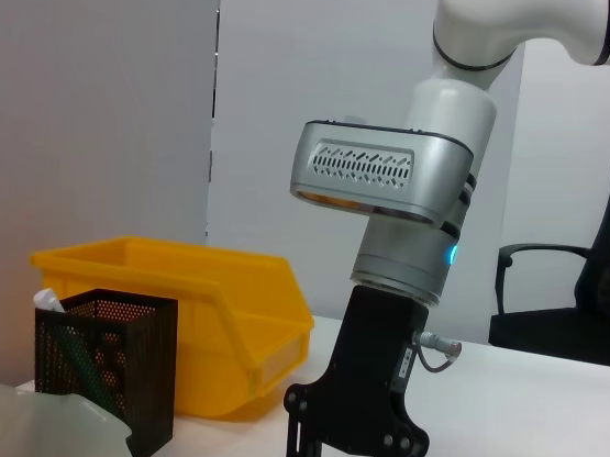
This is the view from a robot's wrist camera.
The camera depth at the yellow bin at 219,305 is 51.7 centimetres.
The camera depth at the surface at 95,396 is 44.7 centimetres.
The camera depth at the surface at 409,346 is 37.4 centimetres.
